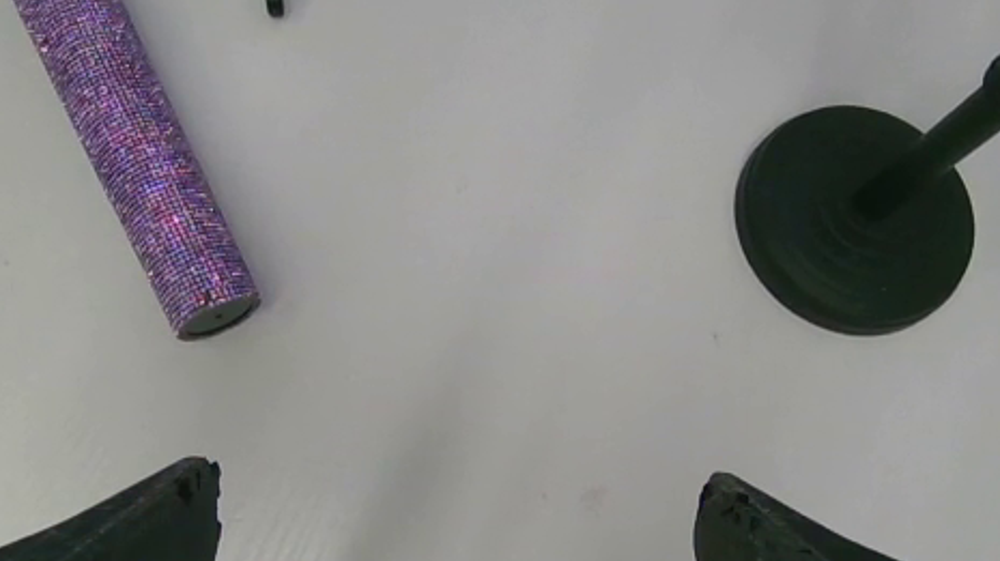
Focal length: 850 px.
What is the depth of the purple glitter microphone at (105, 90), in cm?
34.4
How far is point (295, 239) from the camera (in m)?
0.360
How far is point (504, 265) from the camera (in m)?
0.367
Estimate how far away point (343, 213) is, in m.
0.365
